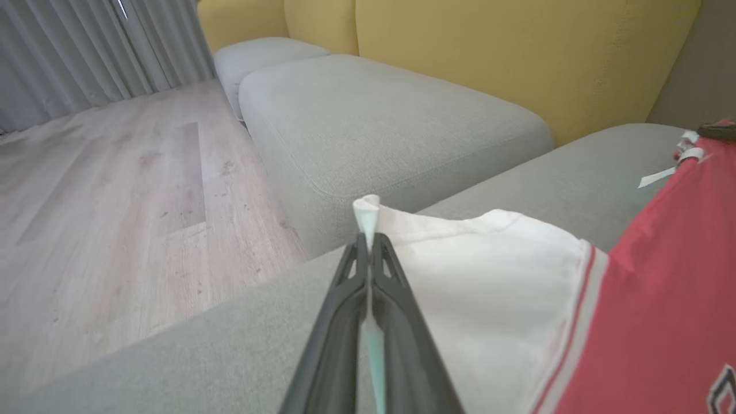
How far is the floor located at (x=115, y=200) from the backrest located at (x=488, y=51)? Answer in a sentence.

distance from the floor located at (x=115, y=200) to the backrest located at (x=488, y=51) is roughly 149.6 centimeters

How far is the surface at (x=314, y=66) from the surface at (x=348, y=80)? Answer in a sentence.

distance from the surface at (x=314, y=66) to the surface at (x=348, y=80) is roughly 31.9 centimeters

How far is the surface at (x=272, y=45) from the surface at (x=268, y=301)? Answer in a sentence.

distance from the surface at (x=272, y=45) to the surface at (x=268, y=301) is roughly 190.9 centimeters

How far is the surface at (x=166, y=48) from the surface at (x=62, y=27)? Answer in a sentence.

distance from the surface at (x=166, y=48) to the surface at (x=62, y=27) is roughly 77.9 centimeters

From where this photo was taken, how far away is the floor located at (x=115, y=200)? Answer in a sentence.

The z-distance from the camera to the floor located at (x=115, y=200) is 115.5 centimeters.

